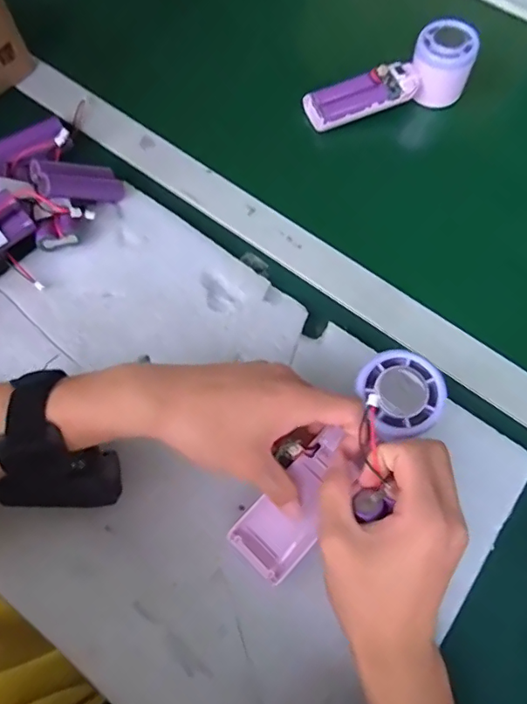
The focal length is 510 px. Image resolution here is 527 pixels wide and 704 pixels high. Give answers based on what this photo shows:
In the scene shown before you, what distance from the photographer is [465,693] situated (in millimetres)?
344

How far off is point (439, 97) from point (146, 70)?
0.704m

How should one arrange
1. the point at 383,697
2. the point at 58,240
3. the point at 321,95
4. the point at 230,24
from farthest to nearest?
the point at 230,24 > the point at 321,95 > the point at 58,240 > the point at 383,697

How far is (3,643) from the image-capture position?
44.2cm

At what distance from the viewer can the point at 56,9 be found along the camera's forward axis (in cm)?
90.6

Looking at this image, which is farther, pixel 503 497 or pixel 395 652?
pixel 503 497

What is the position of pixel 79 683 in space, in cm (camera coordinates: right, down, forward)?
(-15.3, 27.6, 42.8)

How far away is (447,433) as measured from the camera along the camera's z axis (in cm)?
36.8

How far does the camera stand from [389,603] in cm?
26.3

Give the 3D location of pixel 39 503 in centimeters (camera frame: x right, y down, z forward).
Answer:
(-13.9, 9.4, 31.9)

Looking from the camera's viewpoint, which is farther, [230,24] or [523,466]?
[230,24]

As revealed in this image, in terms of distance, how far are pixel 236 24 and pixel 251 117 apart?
0.547 ft

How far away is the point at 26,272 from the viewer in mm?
403

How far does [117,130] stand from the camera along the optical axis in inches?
18.99

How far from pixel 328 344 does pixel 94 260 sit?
197mm

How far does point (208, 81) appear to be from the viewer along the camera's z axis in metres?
1.016

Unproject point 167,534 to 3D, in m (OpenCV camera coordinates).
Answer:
(-0.063, 0.119, 0.334)

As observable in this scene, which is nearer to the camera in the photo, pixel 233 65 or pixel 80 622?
pixel 80 622

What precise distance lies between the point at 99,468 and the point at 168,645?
11.3 centimetres

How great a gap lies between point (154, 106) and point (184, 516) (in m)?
0.953

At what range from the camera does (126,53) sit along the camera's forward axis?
979 millimetres

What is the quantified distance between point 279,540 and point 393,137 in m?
0.448

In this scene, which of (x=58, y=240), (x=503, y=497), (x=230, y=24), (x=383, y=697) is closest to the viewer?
(x=383, y=697)
